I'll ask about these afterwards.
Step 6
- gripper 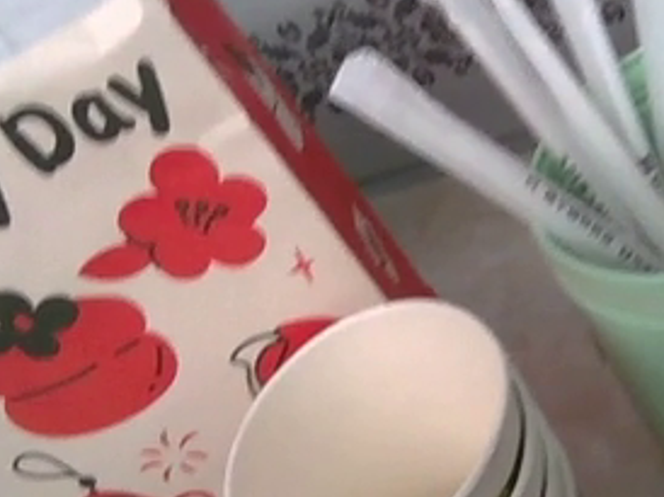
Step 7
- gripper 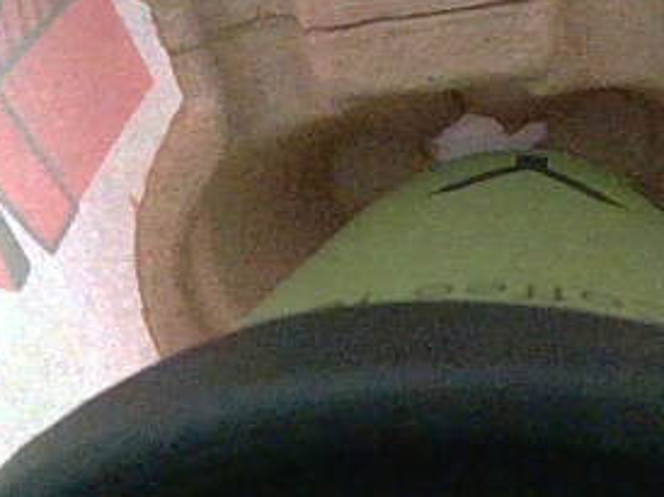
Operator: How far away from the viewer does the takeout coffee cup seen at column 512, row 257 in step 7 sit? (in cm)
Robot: It's roughly 9 cm from the lens.
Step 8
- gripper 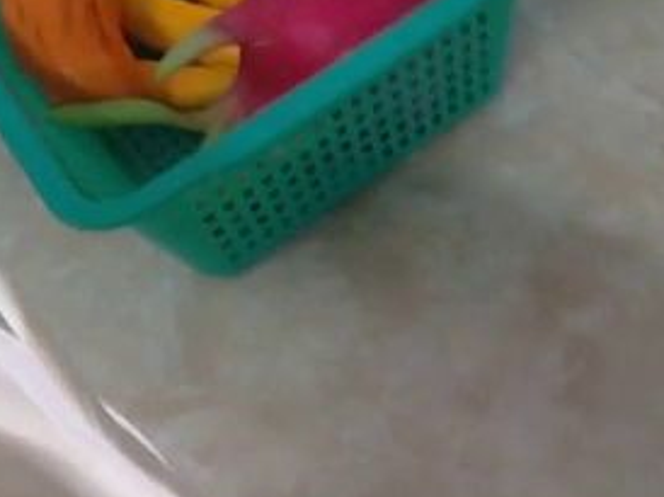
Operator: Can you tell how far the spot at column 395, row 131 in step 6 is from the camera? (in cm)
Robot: Estimated at 26 cm.
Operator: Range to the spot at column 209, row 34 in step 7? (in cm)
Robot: 15 cm, roughly.
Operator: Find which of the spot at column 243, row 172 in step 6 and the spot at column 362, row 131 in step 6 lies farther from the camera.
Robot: The spot at column 362, row 131 in step 6 lies farther out.
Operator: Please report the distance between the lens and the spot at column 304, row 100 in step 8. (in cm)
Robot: Roughly 42 cm.
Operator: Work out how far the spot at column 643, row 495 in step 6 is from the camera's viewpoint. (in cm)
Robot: About 37 cm.
